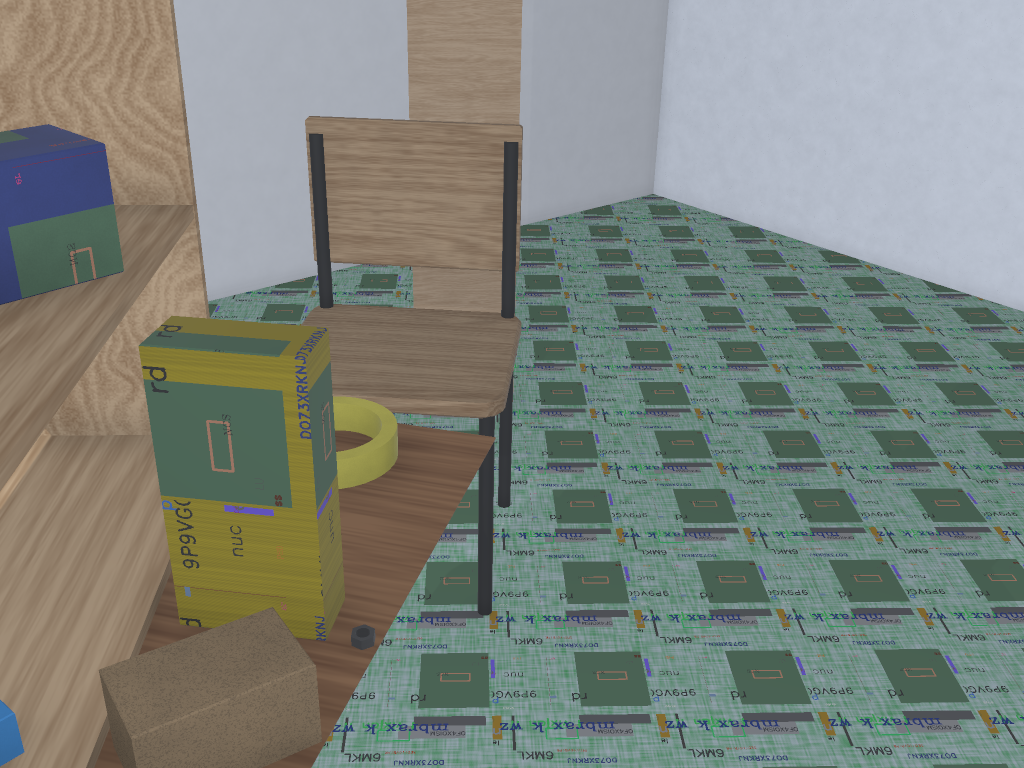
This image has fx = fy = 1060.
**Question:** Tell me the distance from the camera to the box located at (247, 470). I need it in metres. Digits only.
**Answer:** 0.565

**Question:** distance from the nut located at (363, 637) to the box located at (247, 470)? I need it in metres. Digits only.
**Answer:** 0.119

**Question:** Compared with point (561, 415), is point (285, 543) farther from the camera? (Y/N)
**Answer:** N.

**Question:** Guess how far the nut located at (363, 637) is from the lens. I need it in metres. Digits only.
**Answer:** 0.604

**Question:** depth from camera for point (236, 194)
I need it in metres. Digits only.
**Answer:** 3.365

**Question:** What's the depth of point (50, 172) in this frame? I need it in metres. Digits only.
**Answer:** 0.558

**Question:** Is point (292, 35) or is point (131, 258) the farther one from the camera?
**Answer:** point (292, 35)

